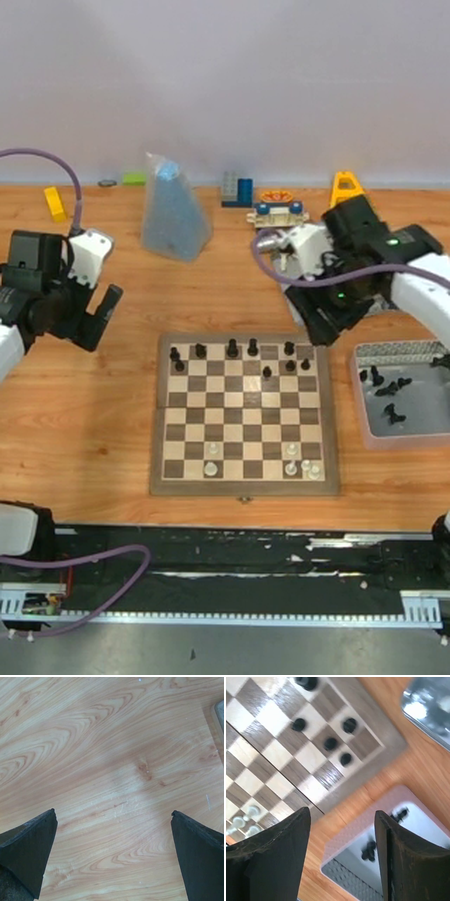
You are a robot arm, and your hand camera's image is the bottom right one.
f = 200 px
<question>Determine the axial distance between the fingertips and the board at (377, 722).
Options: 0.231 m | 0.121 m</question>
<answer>0.121 m</answer>
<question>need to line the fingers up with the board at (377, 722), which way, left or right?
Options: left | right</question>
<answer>right</answer>
